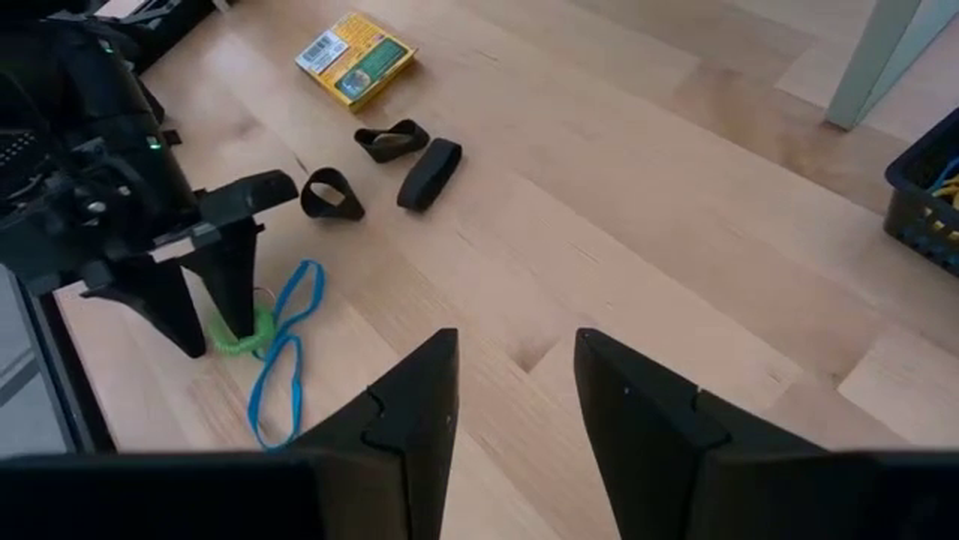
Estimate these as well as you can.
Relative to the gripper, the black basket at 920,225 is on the right.
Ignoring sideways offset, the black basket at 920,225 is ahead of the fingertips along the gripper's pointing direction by 0.12m.
